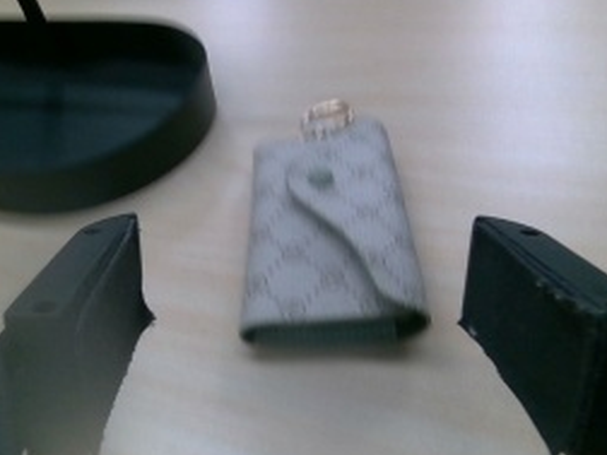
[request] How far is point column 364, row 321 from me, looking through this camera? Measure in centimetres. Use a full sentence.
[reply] By my estimate, point column 364, row 321 is 18.5 cm from the camera.
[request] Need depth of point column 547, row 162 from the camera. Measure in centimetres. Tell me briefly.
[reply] Point column 547, row 162 sits 25.1 cm from the camera.
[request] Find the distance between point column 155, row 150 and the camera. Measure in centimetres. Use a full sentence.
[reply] From where the picture was taken, point column 155, row 150 is about 25.2 cm away.
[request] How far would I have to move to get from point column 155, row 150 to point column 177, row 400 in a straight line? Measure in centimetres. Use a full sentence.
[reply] Measured point to point, point column 155, row 150 and point column 177, row 400 are 12.5 cm apart.
